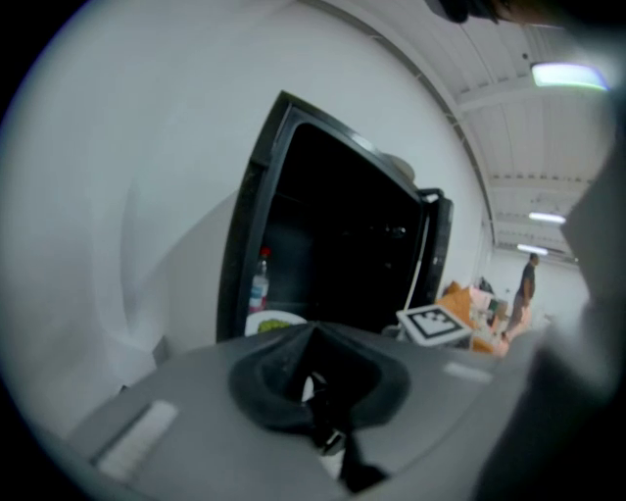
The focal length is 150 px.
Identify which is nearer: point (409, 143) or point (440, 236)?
point (440, 236)

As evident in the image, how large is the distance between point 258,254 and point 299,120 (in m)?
0.168

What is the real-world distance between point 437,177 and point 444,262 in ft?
3.842

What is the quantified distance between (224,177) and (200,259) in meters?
0.281

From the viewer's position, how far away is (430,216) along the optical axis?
0.291m

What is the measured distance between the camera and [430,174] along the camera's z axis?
87.6cm

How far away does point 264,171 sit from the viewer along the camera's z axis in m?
0.140

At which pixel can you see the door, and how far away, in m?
(436, 248), 0.263 m

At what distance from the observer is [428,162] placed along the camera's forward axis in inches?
33.78

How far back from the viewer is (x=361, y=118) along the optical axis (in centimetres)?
58.3

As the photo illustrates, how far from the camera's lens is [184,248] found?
0.393m

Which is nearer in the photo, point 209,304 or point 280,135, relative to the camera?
point 280,135

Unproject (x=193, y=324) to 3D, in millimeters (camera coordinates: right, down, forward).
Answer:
(-440, 271, 424)

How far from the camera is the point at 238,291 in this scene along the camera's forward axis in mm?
143

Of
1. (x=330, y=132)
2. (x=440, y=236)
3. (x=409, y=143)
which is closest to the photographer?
(x=330, y=132)

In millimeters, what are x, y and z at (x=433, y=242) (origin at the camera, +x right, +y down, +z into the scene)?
(261, -17, 267)

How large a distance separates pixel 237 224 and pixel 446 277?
1.839m

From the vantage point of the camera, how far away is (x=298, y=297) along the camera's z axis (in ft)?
1.731
